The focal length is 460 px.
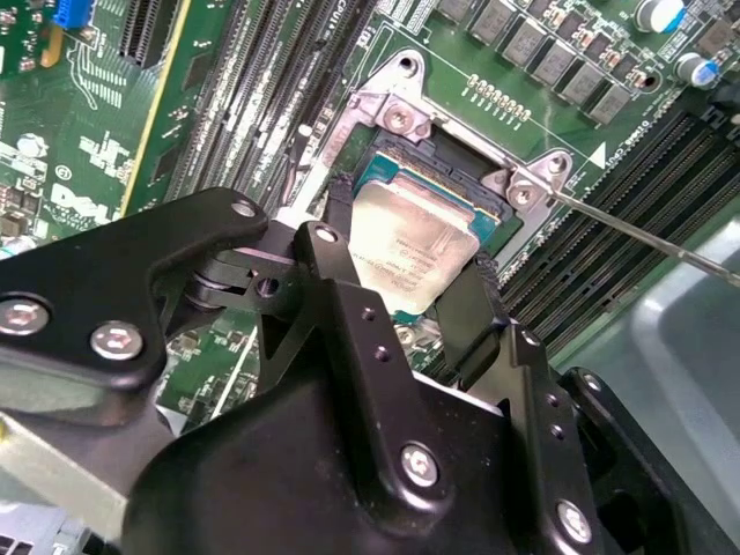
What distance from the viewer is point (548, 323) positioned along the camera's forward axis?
178mm

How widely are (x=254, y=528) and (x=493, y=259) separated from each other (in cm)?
11.9

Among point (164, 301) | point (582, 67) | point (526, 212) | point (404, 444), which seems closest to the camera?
point (404, 444)

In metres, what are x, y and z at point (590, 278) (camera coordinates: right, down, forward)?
(0.080, 0.001, 0.165)

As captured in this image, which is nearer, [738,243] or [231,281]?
[231,281]

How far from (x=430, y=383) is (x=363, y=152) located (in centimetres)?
8.2

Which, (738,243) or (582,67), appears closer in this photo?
(582,67)

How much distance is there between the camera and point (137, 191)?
12.6 cm

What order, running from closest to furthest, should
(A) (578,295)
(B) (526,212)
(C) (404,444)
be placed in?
(C) (404,444)
(B) (526,212)
(A) (578,295)

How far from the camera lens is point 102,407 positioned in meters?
0.06

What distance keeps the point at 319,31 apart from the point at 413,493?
4.62 inches

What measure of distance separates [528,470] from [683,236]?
12.2cm

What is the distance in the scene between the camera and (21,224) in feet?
0.55

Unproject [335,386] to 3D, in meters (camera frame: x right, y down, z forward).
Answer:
(-0.005, 0.018, 0.074)

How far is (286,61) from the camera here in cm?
12.9

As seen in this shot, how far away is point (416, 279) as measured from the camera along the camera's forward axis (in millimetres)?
155

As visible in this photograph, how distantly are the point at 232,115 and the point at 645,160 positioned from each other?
12.6 centimetres

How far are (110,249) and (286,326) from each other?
0.149ft

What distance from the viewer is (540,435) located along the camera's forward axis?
3.18 inches

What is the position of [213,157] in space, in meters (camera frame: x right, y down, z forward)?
(-0.049, -0.037, 0.146)

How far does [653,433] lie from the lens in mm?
146

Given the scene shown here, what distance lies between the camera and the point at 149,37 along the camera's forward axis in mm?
121
